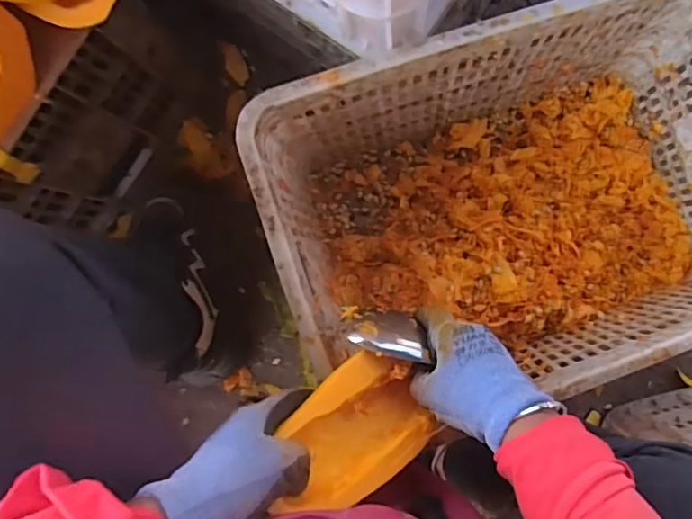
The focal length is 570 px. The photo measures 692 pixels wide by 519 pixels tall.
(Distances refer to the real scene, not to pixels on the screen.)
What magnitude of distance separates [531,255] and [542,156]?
0.159 meters

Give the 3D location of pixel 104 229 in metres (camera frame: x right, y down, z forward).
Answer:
(-0.304, -0.040, 0.843)

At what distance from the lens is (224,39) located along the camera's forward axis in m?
0.848

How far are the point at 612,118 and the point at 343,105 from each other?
42.1cm

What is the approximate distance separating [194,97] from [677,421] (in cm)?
78.6

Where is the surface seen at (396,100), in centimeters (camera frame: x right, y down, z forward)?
(5.9, -17.5, 62.6)

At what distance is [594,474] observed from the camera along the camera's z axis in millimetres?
362

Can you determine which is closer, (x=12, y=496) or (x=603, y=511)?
(x=603, y=511)

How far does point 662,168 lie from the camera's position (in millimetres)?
739

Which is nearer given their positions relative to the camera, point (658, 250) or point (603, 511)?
point (603, 511)

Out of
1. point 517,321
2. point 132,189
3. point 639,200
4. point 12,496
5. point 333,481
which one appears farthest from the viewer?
point 132,189

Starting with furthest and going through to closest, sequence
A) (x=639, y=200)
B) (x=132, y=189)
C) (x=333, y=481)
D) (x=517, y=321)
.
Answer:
(x=132, y=189), (x=639, y=200), (x=517, y=321), (x=333, y=481)

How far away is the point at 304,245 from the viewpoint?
62.1 cm

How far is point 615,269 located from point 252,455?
22.14 inches

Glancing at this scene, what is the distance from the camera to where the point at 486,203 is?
75.2cm

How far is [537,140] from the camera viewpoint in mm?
761

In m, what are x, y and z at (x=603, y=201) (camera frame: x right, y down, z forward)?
(0.361, -0.083, 0.740)

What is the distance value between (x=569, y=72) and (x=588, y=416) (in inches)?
19.21

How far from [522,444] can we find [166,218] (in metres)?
0.567

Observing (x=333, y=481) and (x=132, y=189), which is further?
(x=132, y=189)

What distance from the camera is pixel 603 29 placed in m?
0.579

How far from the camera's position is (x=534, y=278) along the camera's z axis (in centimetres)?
67.7

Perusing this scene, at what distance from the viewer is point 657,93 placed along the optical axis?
0.691 m
